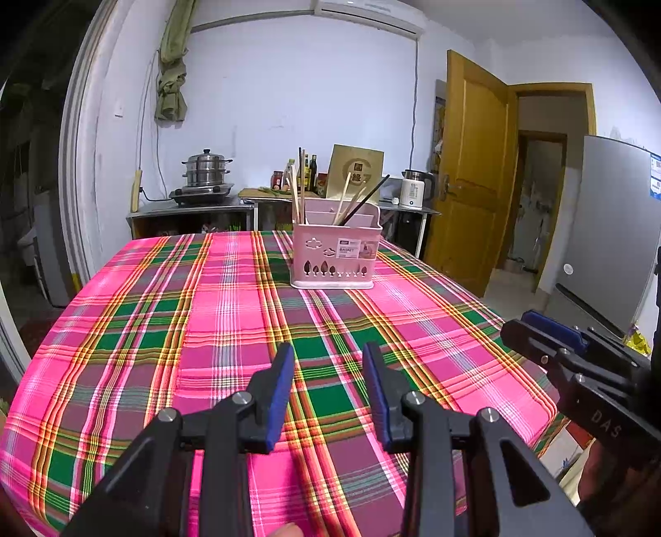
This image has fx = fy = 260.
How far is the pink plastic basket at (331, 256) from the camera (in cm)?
43.0
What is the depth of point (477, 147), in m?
1.384
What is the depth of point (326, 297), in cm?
40.1
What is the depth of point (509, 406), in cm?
20.7
